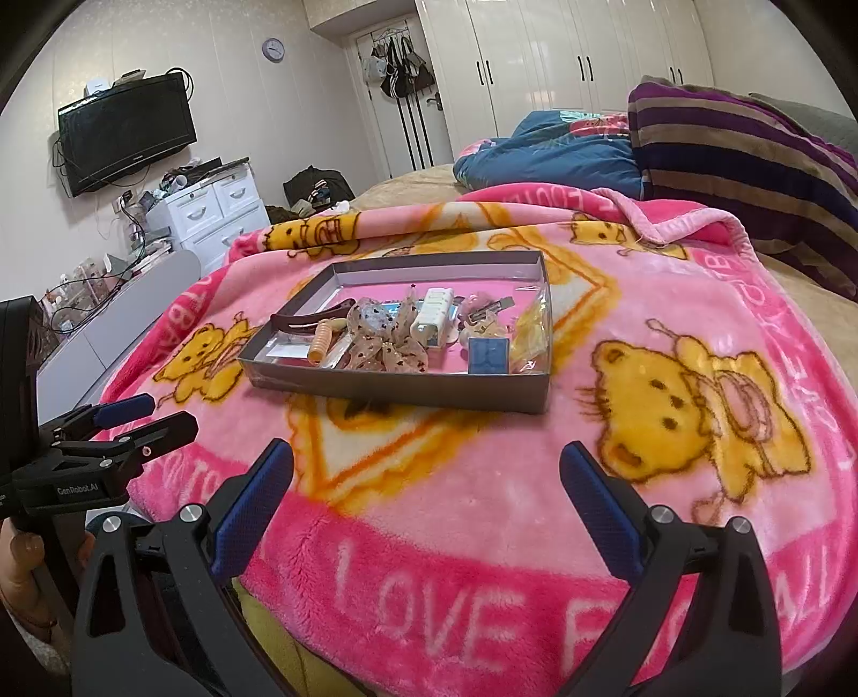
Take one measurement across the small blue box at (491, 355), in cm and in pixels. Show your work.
Actual size ~ 3.0 cm
Opposite edges: (468, 355), (508, 355)
Apparent size = 508 - 468 = 40 px
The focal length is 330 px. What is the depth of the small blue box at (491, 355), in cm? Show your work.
Depth = focal length * actual size / apparent size = 330 * 3.0 / 40 = 24.8 cm
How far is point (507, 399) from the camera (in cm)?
23.5
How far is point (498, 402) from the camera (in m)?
0.239
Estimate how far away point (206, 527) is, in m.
0.061
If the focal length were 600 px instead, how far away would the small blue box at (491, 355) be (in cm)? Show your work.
Depth = focal length * actual size / apparent size = 600 * 3.0 / 40 = 45.0 cm
